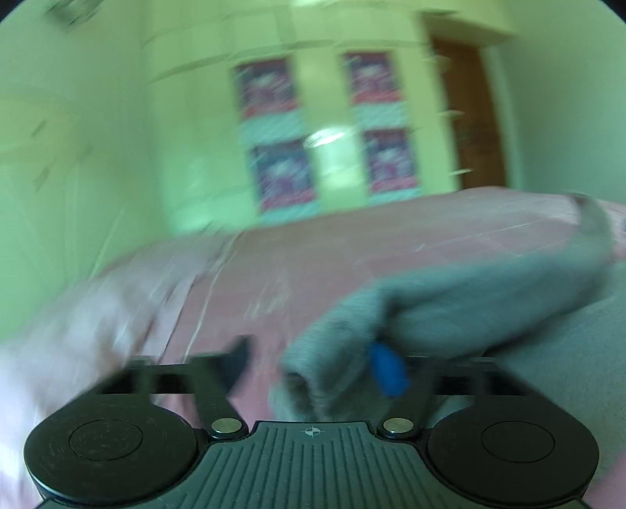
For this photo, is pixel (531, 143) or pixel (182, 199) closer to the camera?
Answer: Pixel (182, 199).
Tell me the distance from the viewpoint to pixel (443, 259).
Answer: 1.7 ft.
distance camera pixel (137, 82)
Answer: 4.0 ft.
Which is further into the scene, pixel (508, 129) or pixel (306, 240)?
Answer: Pixel (508, 129).
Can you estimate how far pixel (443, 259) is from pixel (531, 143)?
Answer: 9.8 ft.
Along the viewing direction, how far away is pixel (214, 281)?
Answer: 2.1 ft.
